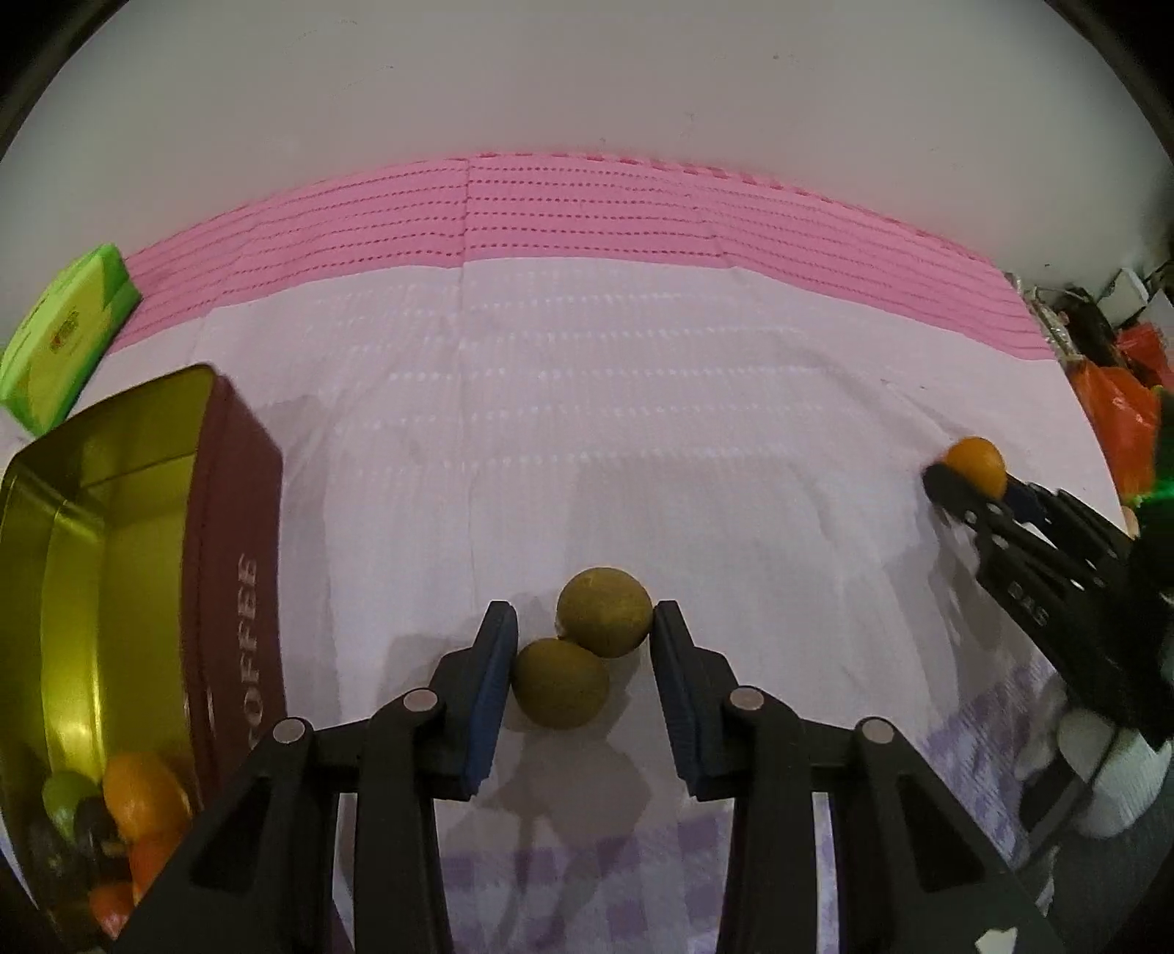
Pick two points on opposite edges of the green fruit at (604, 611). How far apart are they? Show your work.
Real size ≈ 2.2 cm
Opposite edges: (586, 648), (625, 572)
Size in the image = √((625 - 586)² + (648 - 572)²) = 85 px
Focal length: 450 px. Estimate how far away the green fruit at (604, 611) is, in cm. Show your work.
Depth = focal length × real size / size in the image = 450 × 2.2 / 85 = 11.6 cm
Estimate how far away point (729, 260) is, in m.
0.226
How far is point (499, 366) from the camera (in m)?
0.175
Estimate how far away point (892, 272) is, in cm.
26.9
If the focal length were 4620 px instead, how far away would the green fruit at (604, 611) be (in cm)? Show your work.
Depth = focal length × real size / size in the image = 4620 × 2.2 / 85 = 119.6 cm
